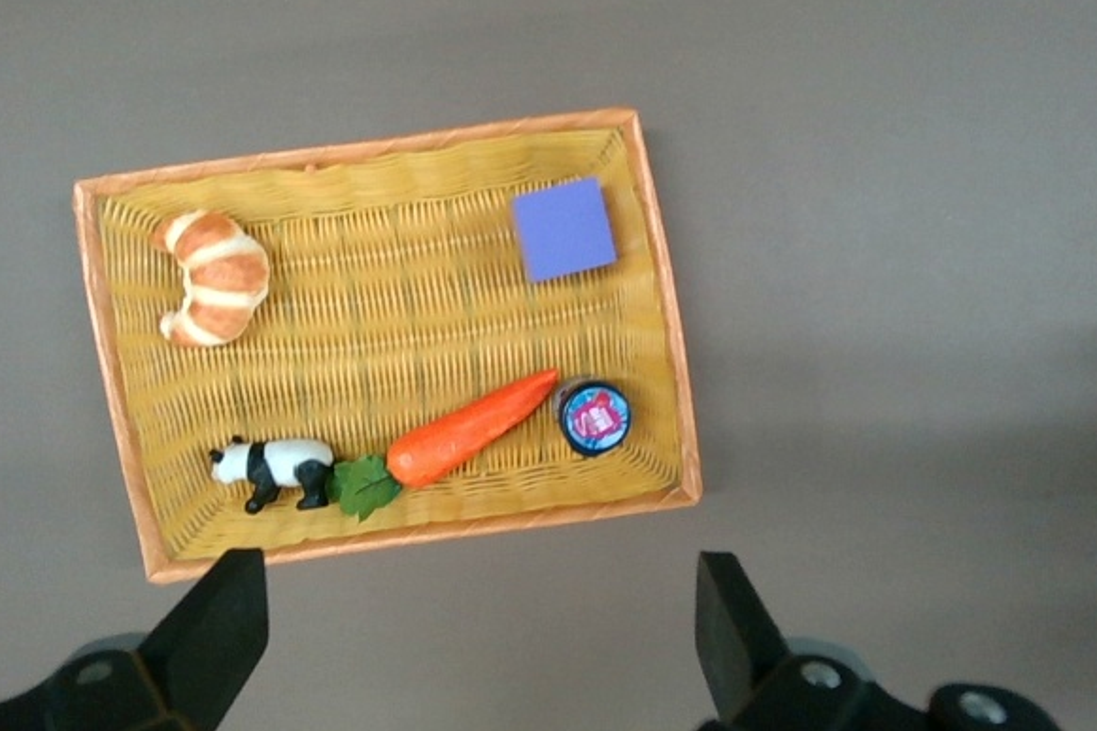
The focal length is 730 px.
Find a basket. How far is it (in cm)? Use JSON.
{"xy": [401, 310], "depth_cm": 56.5}
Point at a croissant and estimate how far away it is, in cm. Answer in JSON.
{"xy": [225, 263], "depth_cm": 51.2}
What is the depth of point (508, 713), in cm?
58.0
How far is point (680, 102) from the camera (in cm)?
57.5
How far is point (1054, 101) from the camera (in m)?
0.585
